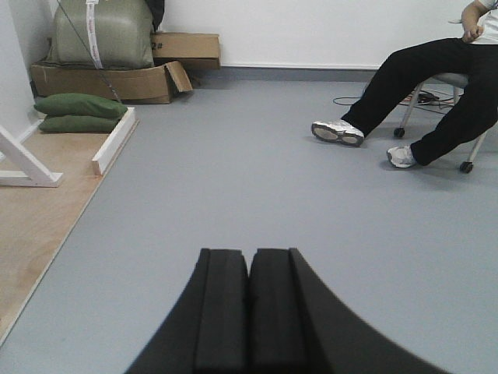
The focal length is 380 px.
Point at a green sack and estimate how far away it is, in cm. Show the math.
Position in the image: (61, 104)
Endpoints: (80, 114), (81, 93)
Size in pixels = √((81 - 80)² + (114 - 93)²) = 21 px
Physical size ≈ 11.8 cm
Depth = focal length × physical size / size in pixels = 380 × 11.8 / 21 = 213.5 cm
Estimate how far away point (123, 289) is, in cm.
126.3
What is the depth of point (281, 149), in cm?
213.9
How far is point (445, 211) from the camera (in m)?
1.674
